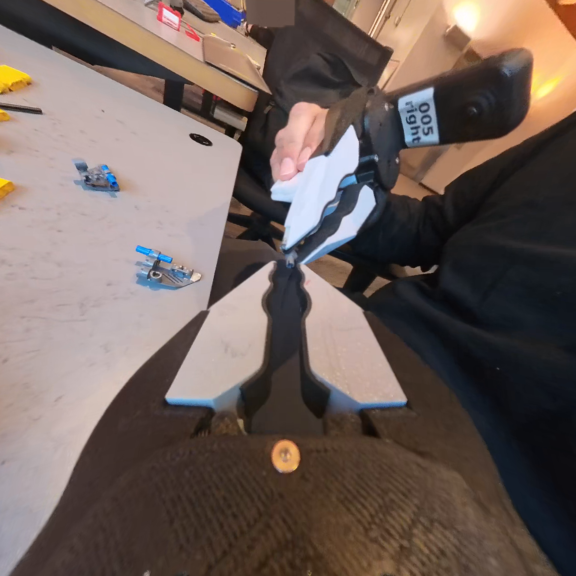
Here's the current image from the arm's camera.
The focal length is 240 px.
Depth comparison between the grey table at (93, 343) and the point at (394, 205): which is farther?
I think the point at (394, 205).
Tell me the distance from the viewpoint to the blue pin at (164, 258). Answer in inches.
Maybe 7.0 inches.
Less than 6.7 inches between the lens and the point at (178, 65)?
No
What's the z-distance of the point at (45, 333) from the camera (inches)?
5.0 inches.
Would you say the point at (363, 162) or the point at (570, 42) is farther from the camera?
The farther one is the point at (570, 42).
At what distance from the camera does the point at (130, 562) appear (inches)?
Estimated at 1.5 inches.
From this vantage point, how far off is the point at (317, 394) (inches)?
I'd say 2.8 inches.
